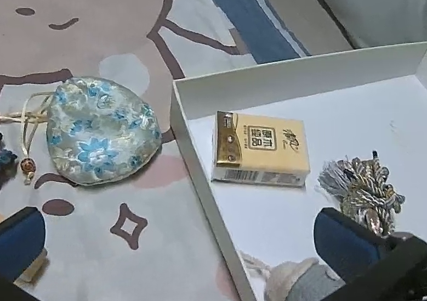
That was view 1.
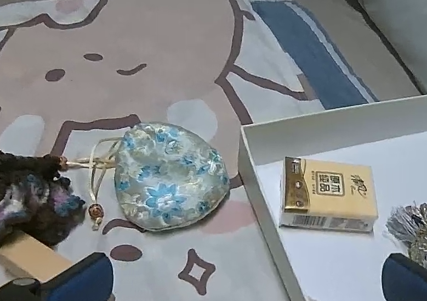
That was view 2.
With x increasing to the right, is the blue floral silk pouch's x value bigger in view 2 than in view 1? yes
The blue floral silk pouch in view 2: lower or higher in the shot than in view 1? lower
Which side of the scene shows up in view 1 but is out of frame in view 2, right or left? right
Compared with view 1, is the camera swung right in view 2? no
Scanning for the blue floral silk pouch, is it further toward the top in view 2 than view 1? no
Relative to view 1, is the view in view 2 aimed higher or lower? higher
